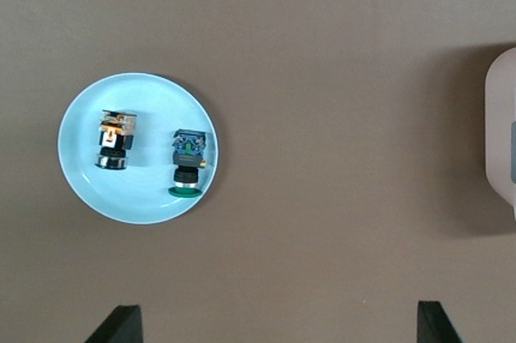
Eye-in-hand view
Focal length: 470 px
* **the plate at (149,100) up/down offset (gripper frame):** Up by 7.0 cm.
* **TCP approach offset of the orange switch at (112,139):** 36.7 cm.
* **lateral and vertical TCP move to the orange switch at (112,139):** Left by 21.8 cm, up by 2.6 cm.
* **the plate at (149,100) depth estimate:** 55.6 cm.
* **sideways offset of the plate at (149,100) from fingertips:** Left by 18.6 cm.
